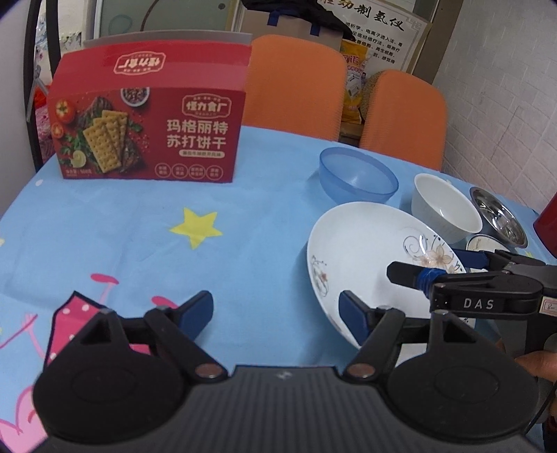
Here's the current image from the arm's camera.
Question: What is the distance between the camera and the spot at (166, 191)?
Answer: 10.0 inches

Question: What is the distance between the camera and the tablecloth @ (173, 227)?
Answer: 8.8 inches

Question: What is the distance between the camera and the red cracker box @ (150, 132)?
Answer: 8.7 inches

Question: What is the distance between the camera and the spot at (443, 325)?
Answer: 3.2 inches

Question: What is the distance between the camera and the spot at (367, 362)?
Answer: 2.5 inches

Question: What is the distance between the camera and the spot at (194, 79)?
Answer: 7.9 inches

